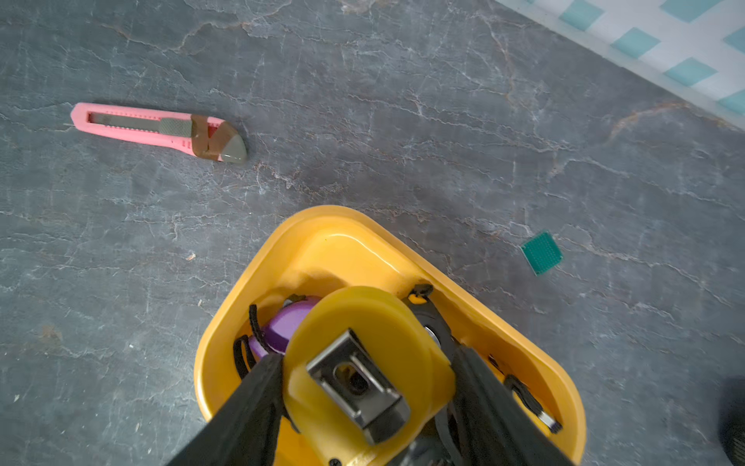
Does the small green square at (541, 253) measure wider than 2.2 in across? No
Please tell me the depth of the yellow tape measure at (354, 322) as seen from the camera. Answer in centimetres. 9.0
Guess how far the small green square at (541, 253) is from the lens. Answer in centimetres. 24.0
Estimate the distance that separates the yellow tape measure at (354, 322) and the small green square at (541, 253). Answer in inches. 8.8
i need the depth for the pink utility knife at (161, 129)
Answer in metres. 0.229
